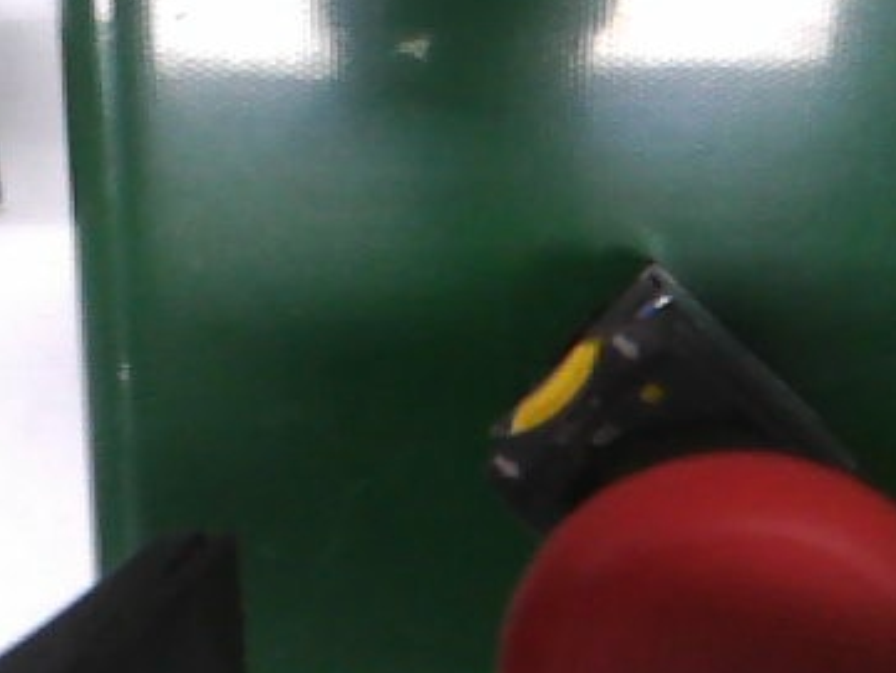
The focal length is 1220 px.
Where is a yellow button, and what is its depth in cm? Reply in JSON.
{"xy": [562, 386], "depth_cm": 14.1}
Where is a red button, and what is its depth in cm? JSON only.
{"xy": [738, 666], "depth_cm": 9.7}
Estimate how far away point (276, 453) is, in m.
0.169
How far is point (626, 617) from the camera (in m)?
0.098
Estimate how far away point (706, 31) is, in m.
0.156
